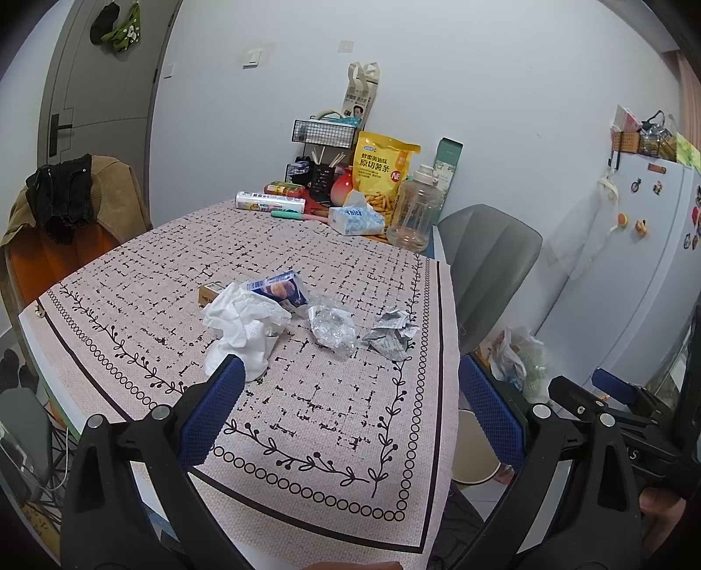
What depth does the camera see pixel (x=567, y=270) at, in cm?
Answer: The distance from the camera to pixel (x=567, y=270) is 92.4 centimeters.
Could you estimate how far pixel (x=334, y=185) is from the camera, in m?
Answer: In this image, the depth of pixel (x=334, y=185) is roughly 0.892 meters.
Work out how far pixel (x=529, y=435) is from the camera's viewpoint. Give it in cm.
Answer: In this image, the depth of pixel (x=529, y=435) is roughly 6.1 centimeters.
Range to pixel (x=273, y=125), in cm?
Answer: The camera sees pixel (x=273, y=125) at a depth of 110.3 centimeters.
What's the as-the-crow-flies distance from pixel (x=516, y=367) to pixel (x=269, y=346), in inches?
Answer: A string stretched from pixel (x=516, y=367) to pixel (x=269, y=346) would measure 42.3 inches.
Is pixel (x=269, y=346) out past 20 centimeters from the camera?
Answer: Yes
